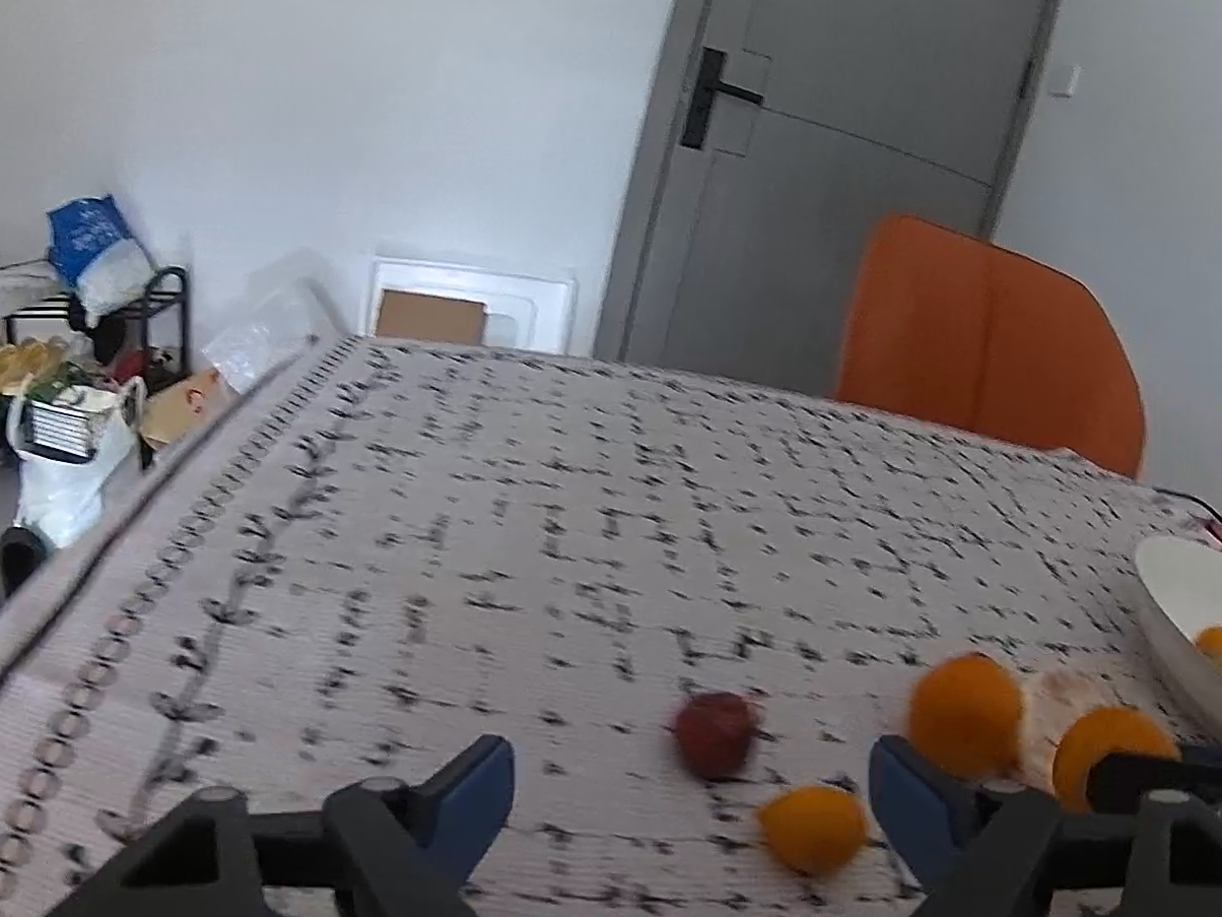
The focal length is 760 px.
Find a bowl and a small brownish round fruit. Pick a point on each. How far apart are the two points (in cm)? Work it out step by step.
Bowl: pixel (1191, 585), depth ≈ 37.4 cm
Small brownish round fruit: pixel (717, 727), depth ≈ 20.5 cm
Gap in the image plane ≈ 28.5 cm
Depth gap = 37.4 - 20.5 = 16.9 cm
Distance = √(gap in the image plane² + depth gap²) = √(28.5² + 16.9²) = 33.1 cm
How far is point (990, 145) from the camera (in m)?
1.533
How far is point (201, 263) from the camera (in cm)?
138.2
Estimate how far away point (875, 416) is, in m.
0.537
